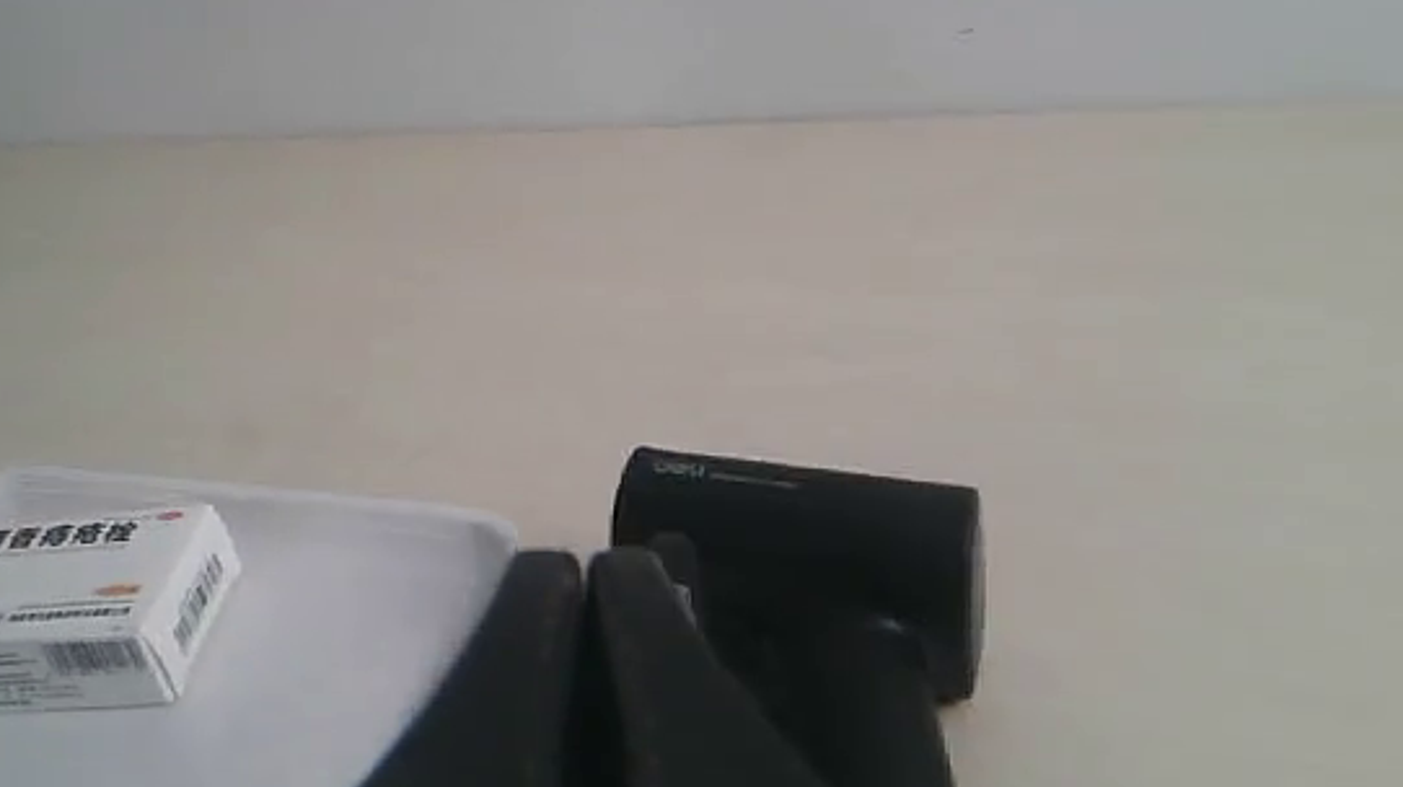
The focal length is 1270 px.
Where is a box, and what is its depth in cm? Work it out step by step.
Pixel: (71, 612)
Edge pixels: (13, 524), (28, 710)
Span in pixels = √((28 - 13)² + (710 - 524)²) = 187 px
Actual span ≈ 6.3 cm
Depth = focal length · actual span / span in pixels = 1270 · 6.3 / 187 = 42.8 cm
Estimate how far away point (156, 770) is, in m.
0.38
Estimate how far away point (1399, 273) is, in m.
0.46
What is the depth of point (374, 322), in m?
0.58
